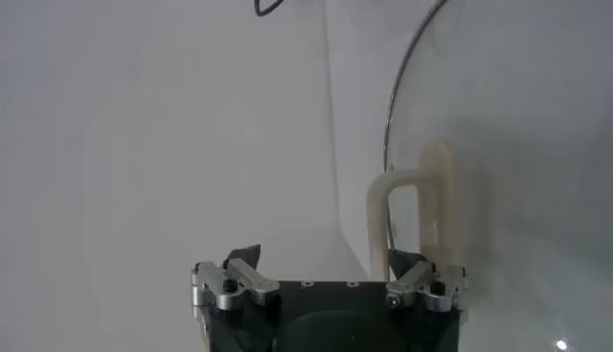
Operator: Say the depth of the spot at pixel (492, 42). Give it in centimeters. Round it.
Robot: Around 16 cm.
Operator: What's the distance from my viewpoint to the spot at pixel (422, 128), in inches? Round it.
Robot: The camera is 10 in from the spot at pixel (422, 128).
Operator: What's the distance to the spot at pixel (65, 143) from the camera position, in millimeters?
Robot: Approximately 501 mm.
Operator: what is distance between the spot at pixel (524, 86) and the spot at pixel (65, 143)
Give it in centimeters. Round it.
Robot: That's roughly 61 cm.
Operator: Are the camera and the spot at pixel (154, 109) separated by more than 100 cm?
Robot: no
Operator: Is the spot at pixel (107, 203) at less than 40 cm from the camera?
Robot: no
